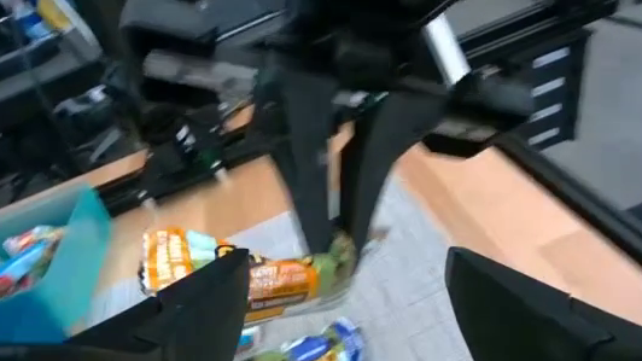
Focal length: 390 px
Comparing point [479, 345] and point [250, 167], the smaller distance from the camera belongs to point [479, 345].
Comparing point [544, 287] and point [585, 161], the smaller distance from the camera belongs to point [544, 287].
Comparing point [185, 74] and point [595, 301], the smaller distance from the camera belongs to point [185, 74].
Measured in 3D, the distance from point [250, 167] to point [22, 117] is 55.8 centimetres.
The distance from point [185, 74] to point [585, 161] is 148.5 centimetres.
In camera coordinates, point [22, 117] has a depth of 76.6 centimetres.
